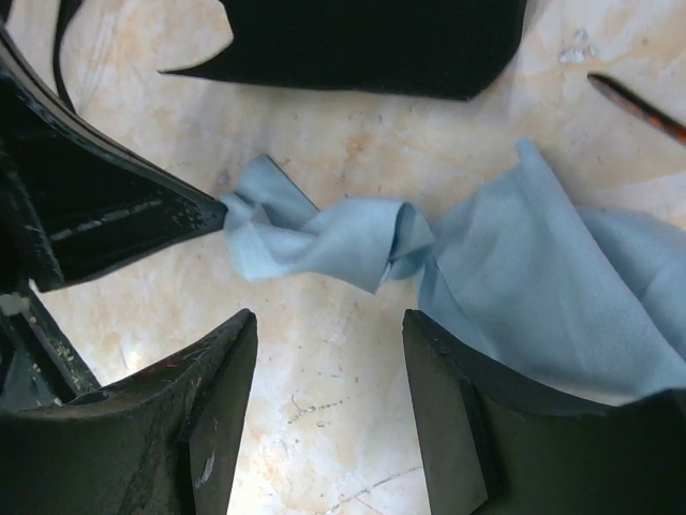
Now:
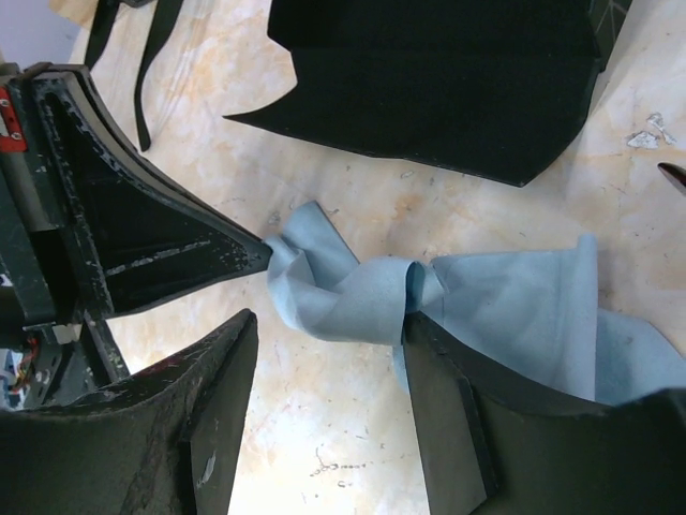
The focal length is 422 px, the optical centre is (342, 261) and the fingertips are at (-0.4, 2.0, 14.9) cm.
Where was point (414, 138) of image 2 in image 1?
[360, 72]
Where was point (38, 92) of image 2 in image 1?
out of view
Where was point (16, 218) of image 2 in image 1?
out of view
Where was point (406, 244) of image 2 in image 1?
[361, 182]
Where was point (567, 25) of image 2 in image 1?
out of view
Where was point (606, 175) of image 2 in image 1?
[542, 91]
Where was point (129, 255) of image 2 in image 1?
[73, 219]
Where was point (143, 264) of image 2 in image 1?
[90, 228]
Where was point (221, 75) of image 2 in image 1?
[149, 37]
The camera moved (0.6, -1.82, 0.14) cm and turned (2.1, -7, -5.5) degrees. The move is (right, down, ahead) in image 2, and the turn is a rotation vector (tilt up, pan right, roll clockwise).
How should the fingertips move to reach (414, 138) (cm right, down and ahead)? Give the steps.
Match in image 1: (360, 72)
Lens distortion: small
Without the rotation = (360, 72) rotated by (-2.1, 7, 5.5) degrees = (429, 93)
Disparity in y = 93 - 138 = -45 px
Pixels from centre = 93 - 261 = -168 px
Depth = (focal length * move down - pixels from centre * move ahead) / disparity = (422 * (-1.82) - (-168) * 0.14) / (-45) = (-768.04 - (-23.52)) / (-45) = -744.52 / (-45) = 16.5 cm
Right of the camera = (x - centre x) * depth / focal length = (414 - 342) * 16.5 / 422 = 2.8 cm
Down from the camera = (y - centre y) * depth / focal length = (138 - 261) * 16.5 / 422 = -4.8 cm
From the fingertips = (right, down, depth) - fingertips = (2.8, -4.8, 16.5) - (-0.4, 2.0, 14.9) = (3.2, -6.8, 1.6) cm
Between the fingers? no
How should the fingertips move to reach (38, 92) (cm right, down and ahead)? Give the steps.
Match in image 1: out of view, so can't triangulate
Depth: about 13.7 cm
Right of the camera: about -10.1 cm
Down from the camera: about -5.5 cm
From the fingertips = (right, down, depth) - fingertips = (-10.1, -5.5, 13.7) - (-0.4, 2.0, 14.9) = (-9.7, -7.5, -1.2) cm
Between the fingers? no
